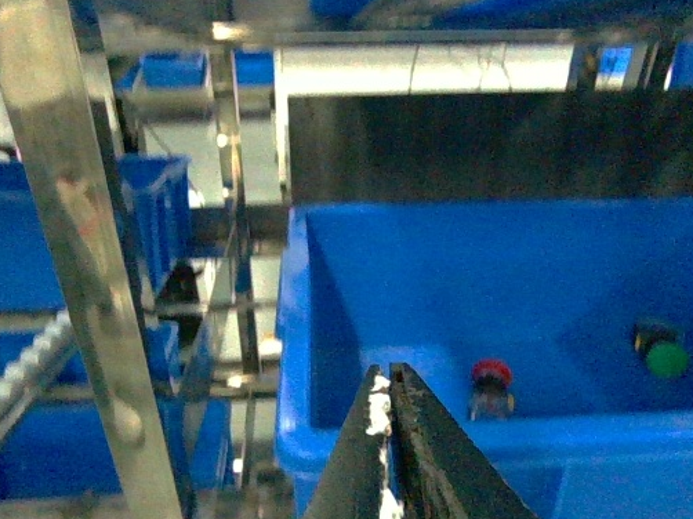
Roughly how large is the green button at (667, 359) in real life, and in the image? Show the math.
True size ~ 3.5 cm
Edges: (667, 343), (667, 377)
Size in pixels = 377 - 343 = 34 px
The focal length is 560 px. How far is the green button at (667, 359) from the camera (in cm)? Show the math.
Depth = focal length * true size / size in pixels = 560 * 3.5 / 34 = 57.6 cm
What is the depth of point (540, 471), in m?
0.26
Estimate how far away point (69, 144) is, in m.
0.25
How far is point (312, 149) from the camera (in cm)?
53.8
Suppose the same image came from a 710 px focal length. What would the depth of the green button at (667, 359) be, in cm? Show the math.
Depth = focal length * true size / size in pixels = 710 * 3.5 / 34 = 73.1 cm
